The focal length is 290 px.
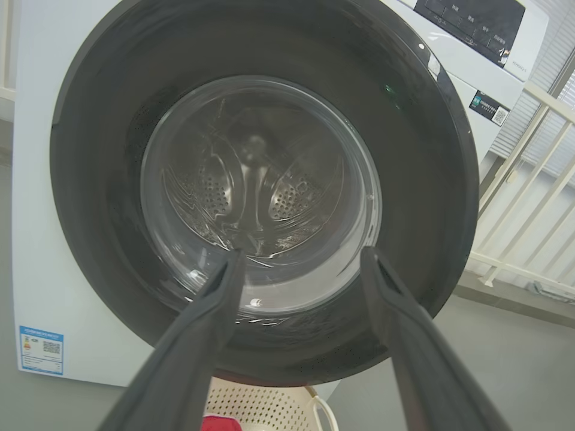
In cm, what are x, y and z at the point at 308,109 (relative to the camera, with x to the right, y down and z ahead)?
(2.7, -13.2, 37.1)

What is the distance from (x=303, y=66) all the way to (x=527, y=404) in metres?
1.434

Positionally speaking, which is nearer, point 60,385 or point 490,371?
point 60,385

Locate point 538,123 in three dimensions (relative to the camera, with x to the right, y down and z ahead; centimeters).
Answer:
(123.0, -45.5, 136.0)

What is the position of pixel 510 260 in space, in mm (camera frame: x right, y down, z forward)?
(1379, 279, 1708)

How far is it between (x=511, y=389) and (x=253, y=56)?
1.465m

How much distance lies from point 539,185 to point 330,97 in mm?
1798

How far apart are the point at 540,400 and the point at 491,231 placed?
86.9 centimetres

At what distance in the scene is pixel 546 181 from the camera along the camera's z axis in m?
1.525

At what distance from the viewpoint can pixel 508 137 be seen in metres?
1.384

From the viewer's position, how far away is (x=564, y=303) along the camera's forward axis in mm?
1864

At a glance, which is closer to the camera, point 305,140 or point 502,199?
point 305,140

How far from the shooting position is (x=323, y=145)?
40.7 cm

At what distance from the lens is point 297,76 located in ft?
1.127

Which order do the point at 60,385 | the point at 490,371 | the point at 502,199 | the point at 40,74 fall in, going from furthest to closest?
the point at 502,199
the point at 490,371
the point at 60,385
the point at 40,74

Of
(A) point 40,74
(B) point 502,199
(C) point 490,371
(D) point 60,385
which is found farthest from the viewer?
(B) point 502,199

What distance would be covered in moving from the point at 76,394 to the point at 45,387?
0.053 metres

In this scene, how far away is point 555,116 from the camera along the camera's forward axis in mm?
1380

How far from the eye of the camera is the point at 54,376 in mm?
511

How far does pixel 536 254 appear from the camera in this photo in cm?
168.8

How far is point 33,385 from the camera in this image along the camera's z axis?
1.595 feet

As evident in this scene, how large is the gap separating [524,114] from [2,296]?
1.991 meters

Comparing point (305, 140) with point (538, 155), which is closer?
point (305, 140)
